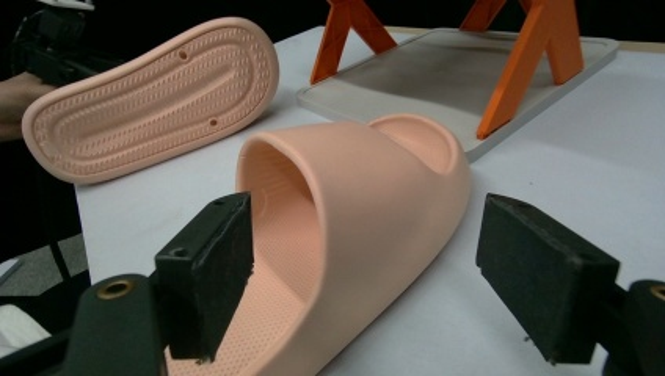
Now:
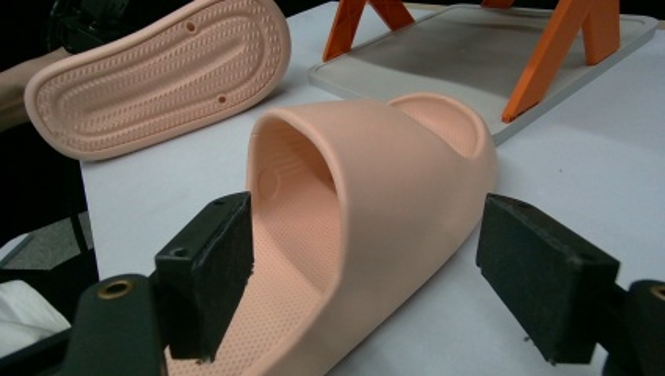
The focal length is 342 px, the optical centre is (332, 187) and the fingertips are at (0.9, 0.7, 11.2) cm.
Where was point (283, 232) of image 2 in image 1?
[270, 248]
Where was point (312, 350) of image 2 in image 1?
[302, 351]
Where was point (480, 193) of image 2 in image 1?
[455, 205]
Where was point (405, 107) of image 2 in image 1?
[384, 127]
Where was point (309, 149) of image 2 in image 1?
[293, 169]
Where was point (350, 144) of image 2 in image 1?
[328, 164]
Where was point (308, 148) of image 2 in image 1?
[292, 168]
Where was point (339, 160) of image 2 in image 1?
[318, 178]
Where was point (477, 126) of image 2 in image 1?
[451, 143]
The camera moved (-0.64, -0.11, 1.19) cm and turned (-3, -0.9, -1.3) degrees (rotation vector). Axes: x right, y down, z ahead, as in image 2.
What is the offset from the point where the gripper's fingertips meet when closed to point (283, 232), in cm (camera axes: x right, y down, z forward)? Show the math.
Match in image 1: (270, 248)
Lens distortion: small
Without the rotation = (270, 248) rotated by (3, 0.9, 1.3) degrees = (275, 228)
Parallax in x = 275 - 283 = -8 px, too small to triangulate
Depth by eye ~ 19.3 cm
Right of the camera = (x - centre x) * depth / focal length = (283 - 332) * 19.3 / 342 = -2.8 cm
Down from the camera = (y - centre y) * depth / focal length = (232 - 187) * 19.3 / 342 = 2.5 cm
From the fingertips = (right, down, depth) - fingertips = (-2.8, 2.5, 19.3) - (0.9, 0.7, 11.2) = (-3.7, 1.8, 8.1) cm
Between the fingers? no
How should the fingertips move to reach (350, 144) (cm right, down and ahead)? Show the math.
Match in image 1: (328, 164)
Lens distortion: small
Without the rotation = (328, 164) rotated by (3, 0.9, 1.3) degrees = (334, 146)
Parallax in x = 334 - 350 = -16 px
Pixels from centre = 334 - 332 = 2 px
Depth = (focal length * move right - pixels from centre * move ahead) / parallax = (342 * (-0.64) - 2 * 1.19) / (-16) = (-218.88 - 2.38) / (-16) = -221.26 / (-16) = 13.8 cm
Right of the camera = (x - centre x) * depth / focal length = (350 - 332) * 13.8 / 342 = 0.7 cm
Down from the camera = (y - centre y) * depth / focal length = (144 - 187) * 13.8 / 342 = -1.7 cm
From the fingertips = (right, down, depth) - fingertips = (0.7, -1.7, 13.8) - (0.9, 0.7, 11.2) = (-0.2, -2.4, 2.6) cm
Between the fingers? no
